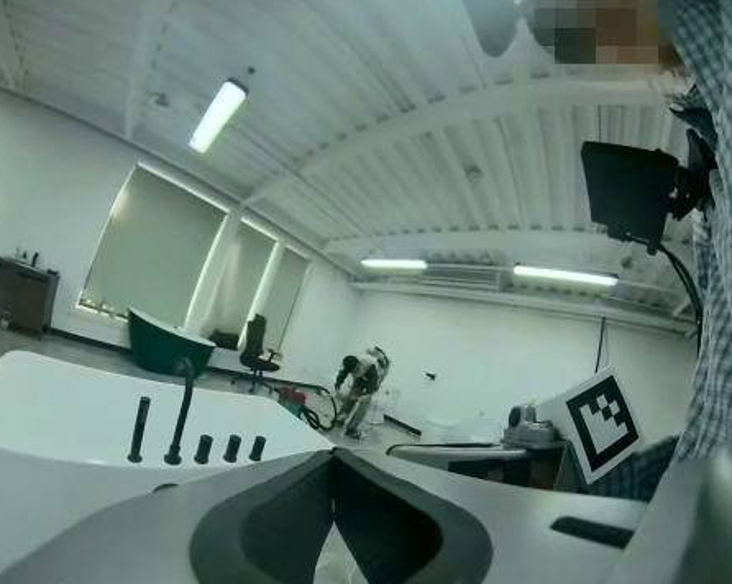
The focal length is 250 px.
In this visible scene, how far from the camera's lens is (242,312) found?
13.355 ft

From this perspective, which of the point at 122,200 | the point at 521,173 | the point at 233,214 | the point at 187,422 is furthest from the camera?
the point at 233,214

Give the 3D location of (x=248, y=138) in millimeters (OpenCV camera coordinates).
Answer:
(-1299, -1852, 2524)

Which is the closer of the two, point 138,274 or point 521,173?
point 521,173

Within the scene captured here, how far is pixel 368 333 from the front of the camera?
552.2cm

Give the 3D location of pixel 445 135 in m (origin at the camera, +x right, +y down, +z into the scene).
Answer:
(0.715, -1.359, 2.017)

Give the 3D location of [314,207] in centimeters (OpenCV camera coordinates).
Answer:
(-79.2, -136.4, 385.7)

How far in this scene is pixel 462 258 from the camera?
4.072 meters

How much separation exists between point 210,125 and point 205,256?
2.307 meters

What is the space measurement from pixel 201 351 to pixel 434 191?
362.7cm

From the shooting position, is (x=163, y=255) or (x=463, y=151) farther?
(x=163, y=255)

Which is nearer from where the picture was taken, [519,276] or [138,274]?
[138,274]

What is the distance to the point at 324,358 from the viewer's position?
214.98 inches

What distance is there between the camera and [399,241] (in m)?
3.926

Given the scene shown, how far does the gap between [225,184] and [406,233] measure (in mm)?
2924

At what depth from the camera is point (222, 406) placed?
49.40 inches

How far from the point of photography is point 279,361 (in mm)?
4547

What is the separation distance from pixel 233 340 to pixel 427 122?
410.8cm

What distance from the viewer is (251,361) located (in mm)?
3644

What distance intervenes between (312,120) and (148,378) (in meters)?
3.439

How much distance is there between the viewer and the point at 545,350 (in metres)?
3.637

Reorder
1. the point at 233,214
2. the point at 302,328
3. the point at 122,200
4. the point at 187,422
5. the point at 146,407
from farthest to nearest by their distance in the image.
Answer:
the point at 302,328 > the point at 233,214 > the point at 122,200 > the point at 187,422 > the point at 146,407

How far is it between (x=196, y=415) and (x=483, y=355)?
14.137ft
